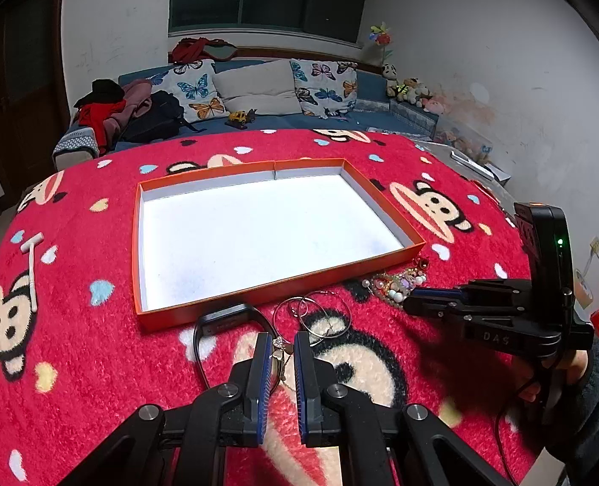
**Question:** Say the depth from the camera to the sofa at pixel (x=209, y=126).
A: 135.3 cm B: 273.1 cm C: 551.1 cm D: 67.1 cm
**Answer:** A

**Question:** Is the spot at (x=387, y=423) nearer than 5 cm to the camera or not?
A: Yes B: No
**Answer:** B

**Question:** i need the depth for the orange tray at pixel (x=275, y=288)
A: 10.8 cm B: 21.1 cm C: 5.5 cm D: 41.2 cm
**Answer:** B

